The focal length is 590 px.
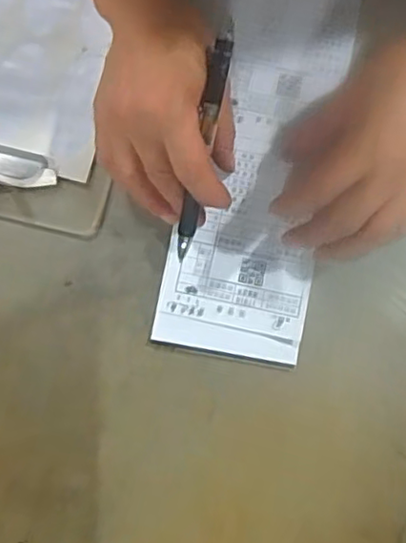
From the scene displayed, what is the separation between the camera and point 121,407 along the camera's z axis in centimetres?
41.0

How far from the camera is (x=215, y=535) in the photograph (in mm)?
405

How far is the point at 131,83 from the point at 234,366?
19.0cm

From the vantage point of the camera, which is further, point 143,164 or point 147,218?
point 147,218

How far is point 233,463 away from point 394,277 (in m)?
0.153

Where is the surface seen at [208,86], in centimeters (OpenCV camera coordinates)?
(0.3, -11.1, 33.9)

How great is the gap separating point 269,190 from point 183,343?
4.41 inches

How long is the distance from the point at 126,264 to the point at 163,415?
0.097 m

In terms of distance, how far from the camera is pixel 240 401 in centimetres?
40.1

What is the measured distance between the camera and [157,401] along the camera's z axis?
40.4 cm

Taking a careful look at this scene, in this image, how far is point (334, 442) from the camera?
395mm

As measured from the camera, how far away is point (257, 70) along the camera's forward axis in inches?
15.21

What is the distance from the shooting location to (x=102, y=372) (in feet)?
1.356

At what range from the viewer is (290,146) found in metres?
0.383

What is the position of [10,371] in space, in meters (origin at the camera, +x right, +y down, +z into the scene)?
(-0.123, 0.059, 0.422)

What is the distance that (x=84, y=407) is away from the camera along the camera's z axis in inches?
16.35

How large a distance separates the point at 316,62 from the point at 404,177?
116 millimetres

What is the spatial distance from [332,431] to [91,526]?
15.6 cm

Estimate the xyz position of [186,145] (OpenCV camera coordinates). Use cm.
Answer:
(-0.9, -7.2, 32.9)
